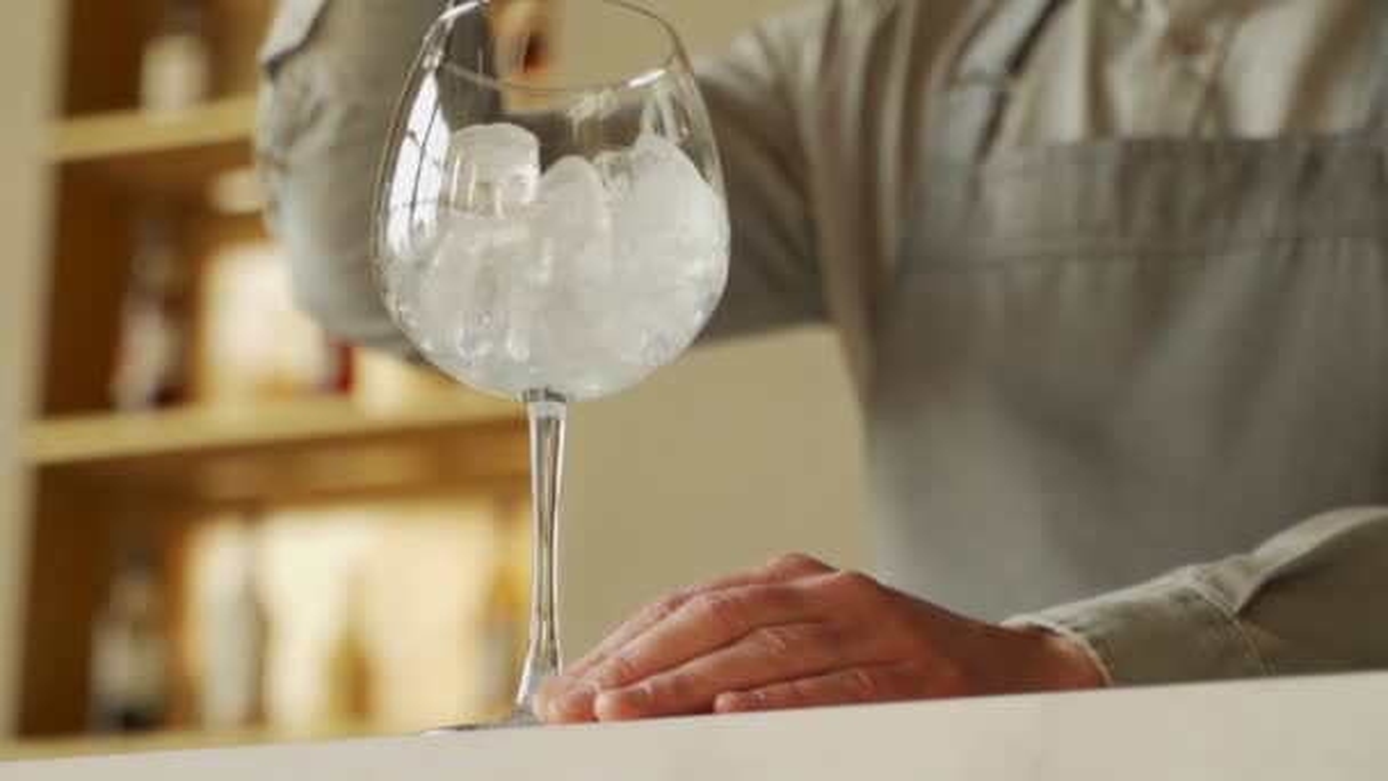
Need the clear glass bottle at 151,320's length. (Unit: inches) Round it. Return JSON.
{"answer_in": 11}

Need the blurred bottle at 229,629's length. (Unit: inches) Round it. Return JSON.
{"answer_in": 11}

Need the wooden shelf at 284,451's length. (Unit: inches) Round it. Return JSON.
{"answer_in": 27}

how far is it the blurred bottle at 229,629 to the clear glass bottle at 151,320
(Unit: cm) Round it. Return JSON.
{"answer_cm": 48}

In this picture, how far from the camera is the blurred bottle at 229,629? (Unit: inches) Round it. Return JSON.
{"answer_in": 166}

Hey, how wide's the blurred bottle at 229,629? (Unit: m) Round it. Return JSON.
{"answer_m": 0.09}

